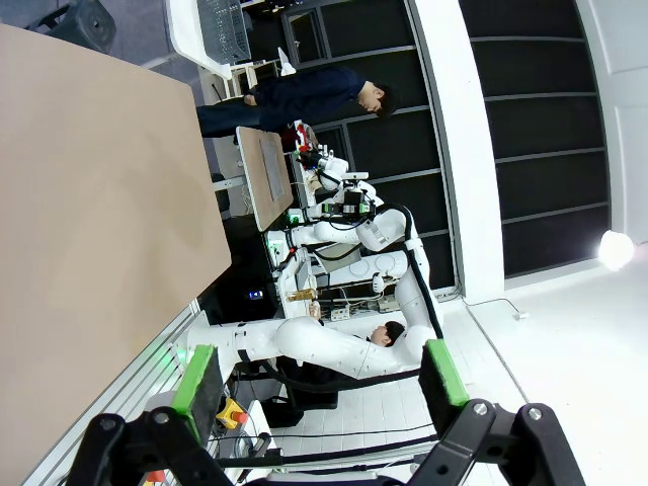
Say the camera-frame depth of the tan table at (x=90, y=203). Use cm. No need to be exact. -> 54 cm
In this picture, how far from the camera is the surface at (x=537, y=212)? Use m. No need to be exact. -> 4.37 m
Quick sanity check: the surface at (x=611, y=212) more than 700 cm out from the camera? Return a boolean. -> false
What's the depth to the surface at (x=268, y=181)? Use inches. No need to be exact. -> 89 in
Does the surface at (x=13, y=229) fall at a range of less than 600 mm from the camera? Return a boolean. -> true
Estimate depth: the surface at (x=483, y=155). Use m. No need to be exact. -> 4.12 m
